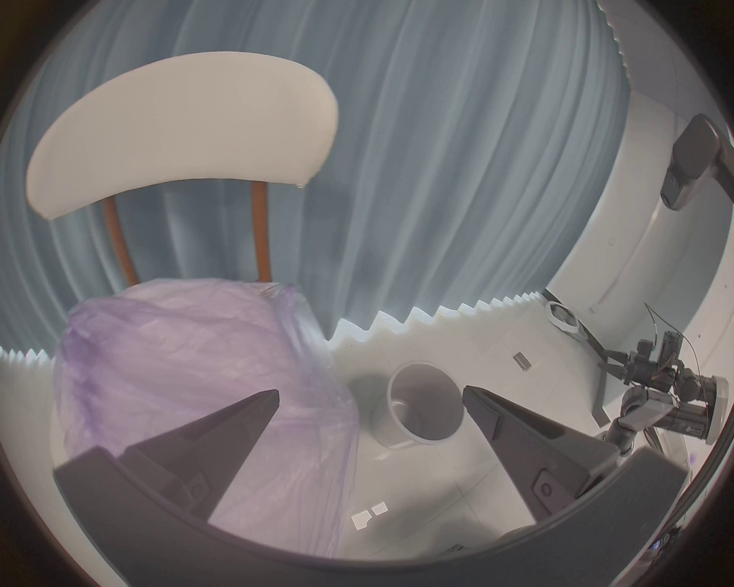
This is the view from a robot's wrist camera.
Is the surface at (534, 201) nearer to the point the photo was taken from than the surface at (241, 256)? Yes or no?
No.
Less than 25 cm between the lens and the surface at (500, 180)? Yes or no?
No.
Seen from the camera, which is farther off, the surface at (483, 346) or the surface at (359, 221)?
surface at (483, 346)
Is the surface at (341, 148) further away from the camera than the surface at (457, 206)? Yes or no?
No.
